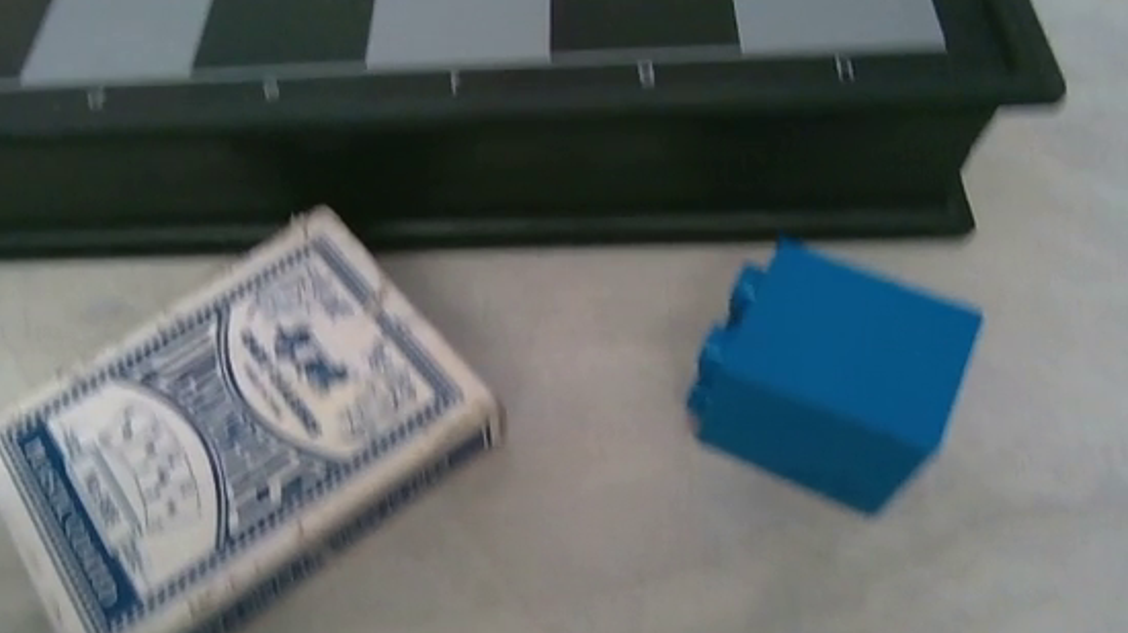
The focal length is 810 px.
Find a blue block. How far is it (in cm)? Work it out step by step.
Position in the image: (833, 373)
Endpoints: (789, 480), (866, 270)
Span in pixels = sqrt((866 - 789)^2 + (480 - 270)^2) = 224 px
Physical span: about 4.3 cm
Distance = focal length * physical span / span in pixels = 810 * 4.3 / 224 = 15.5 cm
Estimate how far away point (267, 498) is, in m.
0.151
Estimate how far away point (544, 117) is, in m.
0.165
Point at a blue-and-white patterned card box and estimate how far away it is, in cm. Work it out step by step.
Position in the image: (238, 435)
Endpoints: (31, 576), (416, 312)
Span in pixels = sqrt((416 - 31)^2 + (576 - 312)^2) = 467 px
Physical span: about 8.8 cm
Distance = focal length * physical span / span in pixels = 810 * 8.8 / 467 = 15.3 cm
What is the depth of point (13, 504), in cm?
15.5
